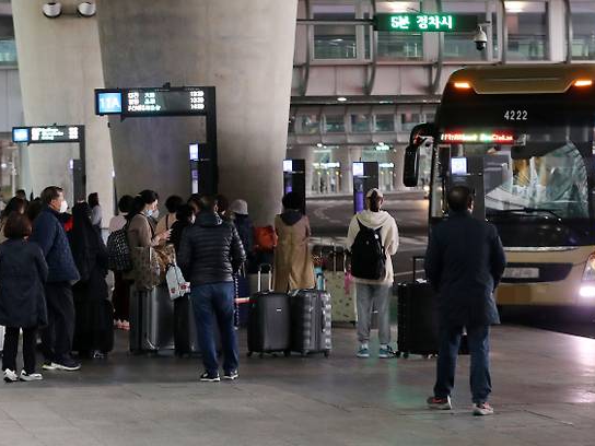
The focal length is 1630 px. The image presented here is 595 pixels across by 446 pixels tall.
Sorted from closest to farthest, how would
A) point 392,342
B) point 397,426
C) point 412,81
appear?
point 397,426 → point 392,342 → point 412,81

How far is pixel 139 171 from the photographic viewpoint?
80.7 feet

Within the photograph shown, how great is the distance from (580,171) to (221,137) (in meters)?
5.51

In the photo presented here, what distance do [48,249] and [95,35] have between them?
26248 millimetres

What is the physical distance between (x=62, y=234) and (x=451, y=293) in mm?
4714

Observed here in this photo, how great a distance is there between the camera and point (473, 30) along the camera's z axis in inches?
1306

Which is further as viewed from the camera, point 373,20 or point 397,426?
point 373,20

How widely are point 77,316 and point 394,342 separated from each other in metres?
3.90

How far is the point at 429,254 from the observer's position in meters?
12.6

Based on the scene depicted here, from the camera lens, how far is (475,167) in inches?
708

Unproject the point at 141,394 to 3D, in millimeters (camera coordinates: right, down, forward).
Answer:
(-1327, 1458, 13878)

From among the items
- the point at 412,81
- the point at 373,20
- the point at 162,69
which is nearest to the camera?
the point at 162,69

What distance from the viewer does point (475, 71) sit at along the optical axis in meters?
22.4

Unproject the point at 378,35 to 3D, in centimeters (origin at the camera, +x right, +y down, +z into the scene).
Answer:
(248, -570, 4941)

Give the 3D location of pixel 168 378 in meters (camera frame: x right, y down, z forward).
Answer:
(-1.19, 1.45, 15.13)

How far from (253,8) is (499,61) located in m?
25.5

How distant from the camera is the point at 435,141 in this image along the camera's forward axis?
22.3 meters

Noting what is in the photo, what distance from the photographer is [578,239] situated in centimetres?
2169

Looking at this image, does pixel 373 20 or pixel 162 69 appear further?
pixel 373 20

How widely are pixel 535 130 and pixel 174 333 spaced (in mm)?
6899

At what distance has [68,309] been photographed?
15.9 m

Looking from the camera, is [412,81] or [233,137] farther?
[412,81]

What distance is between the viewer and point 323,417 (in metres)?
12.3
